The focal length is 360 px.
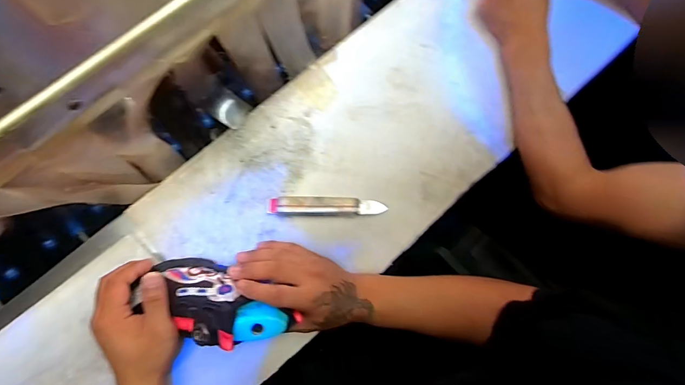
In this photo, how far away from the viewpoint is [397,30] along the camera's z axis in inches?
22.64

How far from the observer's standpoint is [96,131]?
1.053ft

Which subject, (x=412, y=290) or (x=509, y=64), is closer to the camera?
(x=412, y=290)

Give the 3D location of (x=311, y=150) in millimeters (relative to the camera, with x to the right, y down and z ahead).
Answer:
(-46, -61, 527)

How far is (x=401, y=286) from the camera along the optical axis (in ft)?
1.569

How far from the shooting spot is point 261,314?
387mm

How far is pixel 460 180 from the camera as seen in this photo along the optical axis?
0.556 meters

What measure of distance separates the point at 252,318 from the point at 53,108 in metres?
0.262

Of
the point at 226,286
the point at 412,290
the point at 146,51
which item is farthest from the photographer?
the point at 412,290

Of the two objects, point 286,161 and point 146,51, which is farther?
point 286,161

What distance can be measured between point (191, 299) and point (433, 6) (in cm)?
54.7

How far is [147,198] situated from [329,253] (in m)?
0.261

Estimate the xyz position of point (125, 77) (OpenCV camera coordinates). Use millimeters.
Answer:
(-184, -97, 301)

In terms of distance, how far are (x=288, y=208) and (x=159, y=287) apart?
7.57 inches

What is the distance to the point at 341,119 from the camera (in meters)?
0.544

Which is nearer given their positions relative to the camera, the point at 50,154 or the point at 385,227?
the point at 50,154

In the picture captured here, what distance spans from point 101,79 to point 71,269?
31.3cm

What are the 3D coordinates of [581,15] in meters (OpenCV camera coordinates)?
(0.418, -0.309, 0.670)

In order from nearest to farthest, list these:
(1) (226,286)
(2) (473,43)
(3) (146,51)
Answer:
(3) (146,51) → (1) (226,286) → (2) (473,43)

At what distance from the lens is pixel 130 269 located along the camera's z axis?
0.398m

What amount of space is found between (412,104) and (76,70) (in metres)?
0.434

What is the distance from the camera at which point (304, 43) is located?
1.598 feet

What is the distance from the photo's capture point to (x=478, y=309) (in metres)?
0.439
